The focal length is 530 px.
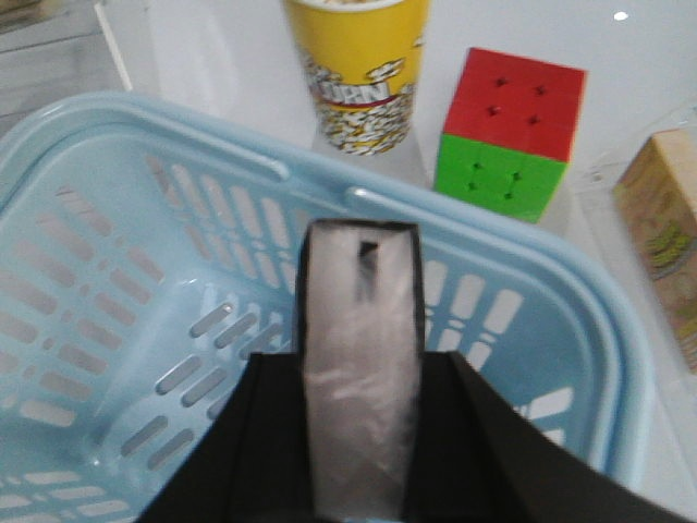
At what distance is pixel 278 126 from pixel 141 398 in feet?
0.858

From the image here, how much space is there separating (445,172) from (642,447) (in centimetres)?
25.5

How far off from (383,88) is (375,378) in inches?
13.10

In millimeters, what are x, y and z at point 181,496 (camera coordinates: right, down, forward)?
(-23, 34, 75)

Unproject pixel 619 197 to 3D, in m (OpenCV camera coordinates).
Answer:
(0.219, -0.041, 0.432)

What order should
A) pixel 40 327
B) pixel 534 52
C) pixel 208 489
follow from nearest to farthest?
pixel 208 489 < pixel 40 327 < pixel 534 52

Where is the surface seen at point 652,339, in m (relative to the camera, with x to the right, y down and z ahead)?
(0.228, 0.067, 0.401)

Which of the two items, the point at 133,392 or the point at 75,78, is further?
the point at 75,78

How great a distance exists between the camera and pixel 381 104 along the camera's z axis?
411 millimetres

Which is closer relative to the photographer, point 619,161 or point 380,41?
point 380,41

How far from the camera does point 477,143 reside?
0.377 meters

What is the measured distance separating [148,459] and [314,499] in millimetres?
329

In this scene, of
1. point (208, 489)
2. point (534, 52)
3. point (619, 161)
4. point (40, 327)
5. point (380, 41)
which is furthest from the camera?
point (534, 52)

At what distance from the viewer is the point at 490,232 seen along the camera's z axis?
24.0 cm

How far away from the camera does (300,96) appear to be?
0.515 meters

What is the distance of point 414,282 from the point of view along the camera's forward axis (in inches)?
3.92

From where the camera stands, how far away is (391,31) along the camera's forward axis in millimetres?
345

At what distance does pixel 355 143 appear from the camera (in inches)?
18.19

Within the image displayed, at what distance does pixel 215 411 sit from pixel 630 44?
1.644 ft

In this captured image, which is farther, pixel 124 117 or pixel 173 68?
pixel 173 68

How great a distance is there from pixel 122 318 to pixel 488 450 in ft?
1.142

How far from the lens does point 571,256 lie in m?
0.231

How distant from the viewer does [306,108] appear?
50.8cm
